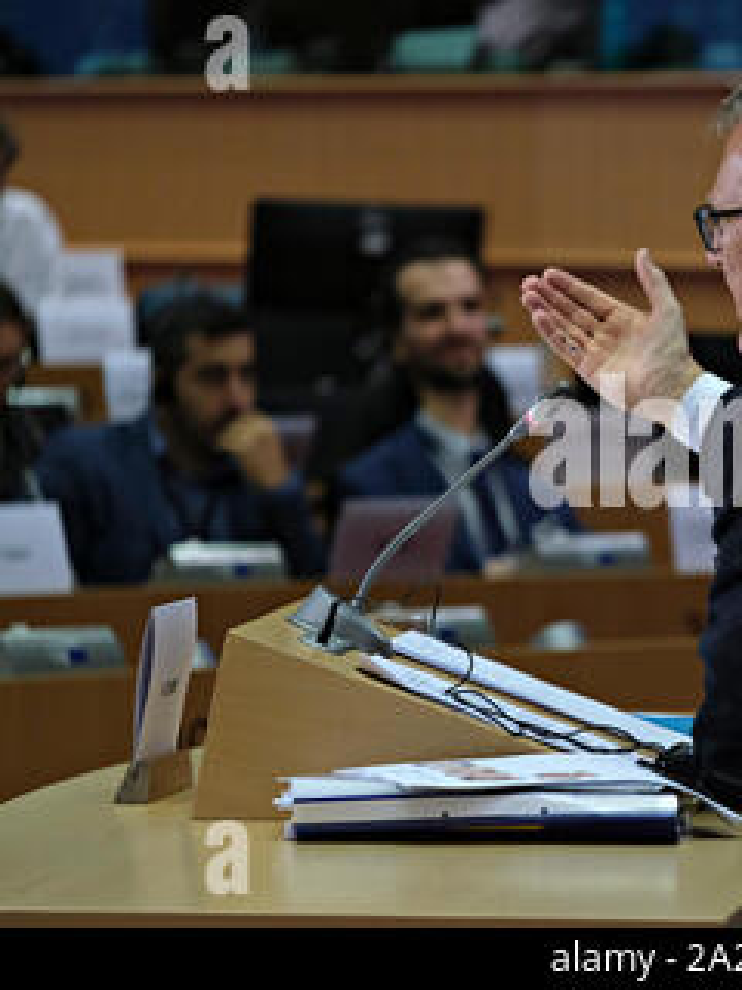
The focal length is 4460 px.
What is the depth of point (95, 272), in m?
14.695
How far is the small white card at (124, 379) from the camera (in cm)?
1095.3
